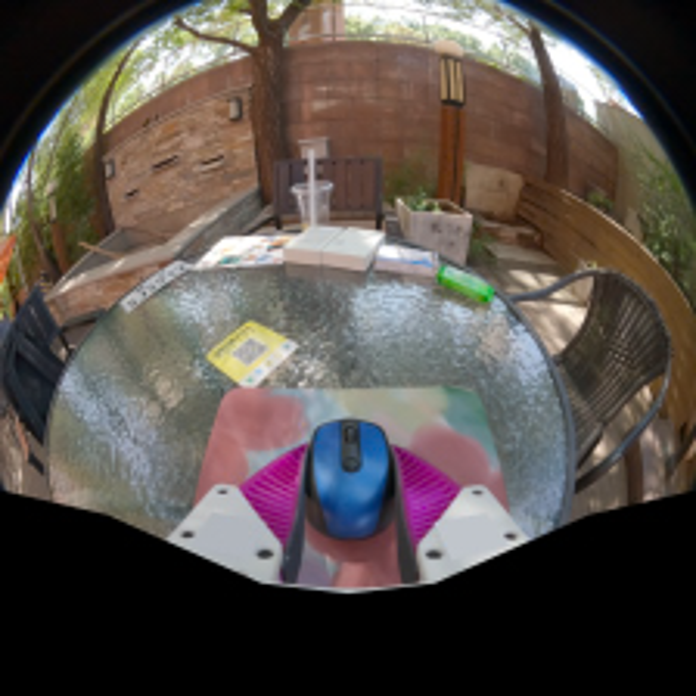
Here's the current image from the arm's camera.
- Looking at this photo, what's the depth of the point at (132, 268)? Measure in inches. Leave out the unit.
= 53.1
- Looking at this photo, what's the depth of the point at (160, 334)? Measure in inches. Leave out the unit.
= 13.1
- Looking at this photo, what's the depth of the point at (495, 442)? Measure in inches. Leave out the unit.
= 8.3
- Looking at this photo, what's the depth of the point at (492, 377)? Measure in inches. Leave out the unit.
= 10.5
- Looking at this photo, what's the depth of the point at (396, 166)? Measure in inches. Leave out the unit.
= 104.0
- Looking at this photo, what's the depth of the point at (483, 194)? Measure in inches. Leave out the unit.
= 104.1
